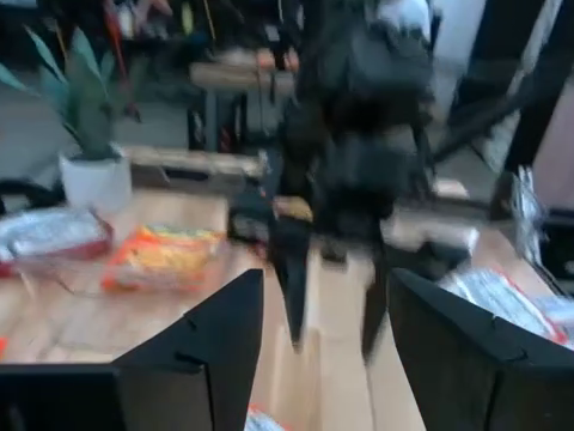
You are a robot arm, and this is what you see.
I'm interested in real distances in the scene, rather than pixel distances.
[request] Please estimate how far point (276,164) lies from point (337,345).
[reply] Approximately 44.4 cm.
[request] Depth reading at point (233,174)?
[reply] Approximately 74.2 cm.
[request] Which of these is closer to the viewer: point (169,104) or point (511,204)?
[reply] Point (511,204).
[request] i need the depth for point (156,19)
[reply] Approximately 364.1 cm.
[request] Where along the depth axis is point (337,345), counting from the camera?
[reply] Approximately 39.9 cm.
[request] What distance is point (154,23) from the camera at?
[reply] Approximately 365.1 cm.
